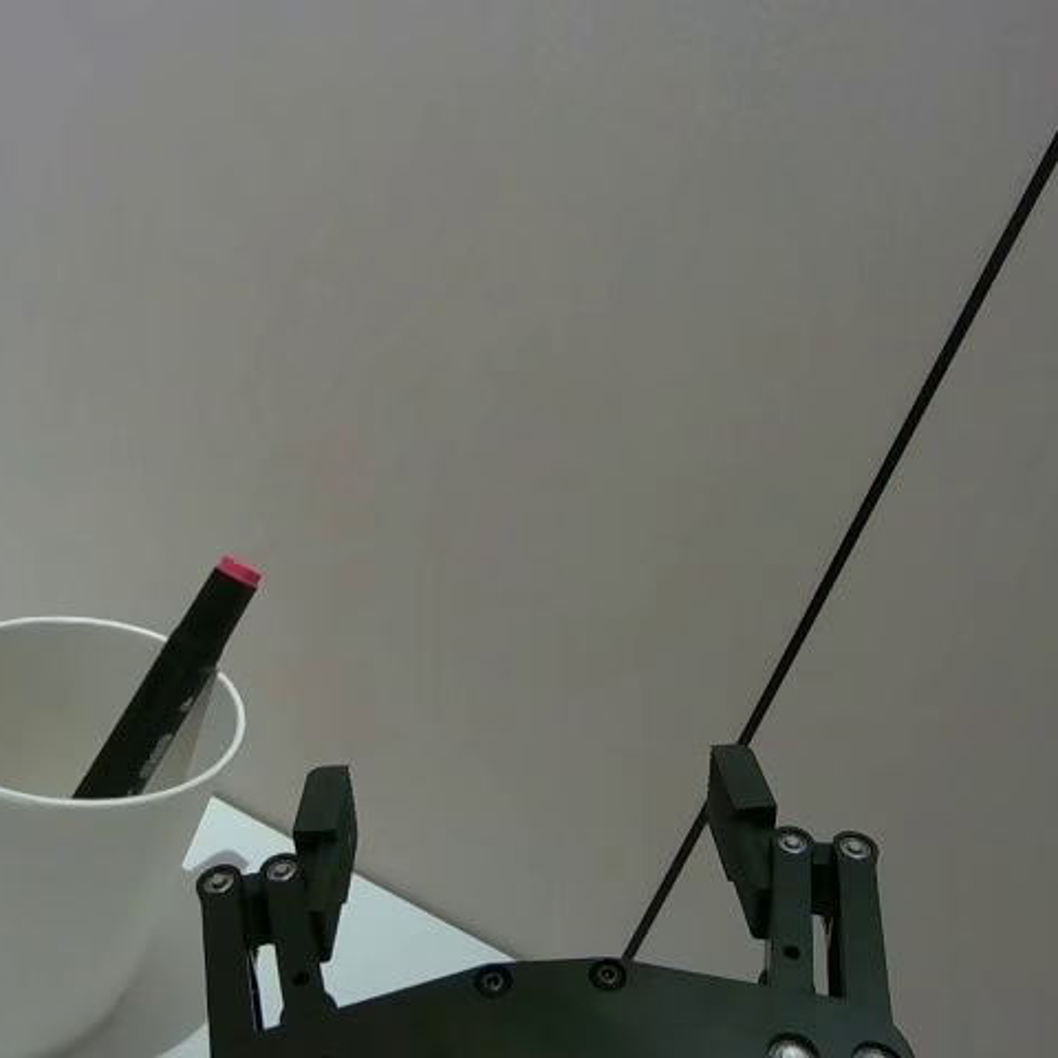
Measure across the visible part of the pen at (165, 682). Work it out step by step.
Physical span ≈ 1.7 cm
Endpoints: (148, 672), (197, 702)
Apparent span = sqrt((197 - 148)^2 + (702 - 672)^2) = 57 px
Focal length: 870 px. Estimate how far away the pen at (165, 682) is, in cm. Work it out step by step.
Depth = focal length * physical span / apparent span = 870 * 1.7 / 57 = 25.9 cm
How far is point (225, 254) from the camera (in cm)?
32.3
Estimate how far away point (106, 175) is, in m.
0.33
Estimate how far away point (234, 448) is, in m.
0.34
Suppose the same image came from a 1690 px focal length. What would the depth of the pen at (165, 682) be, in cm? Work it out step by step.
Depth = focal length * physical span / apparent span = 1690 * 1.7 / 57 = 50.4 cm
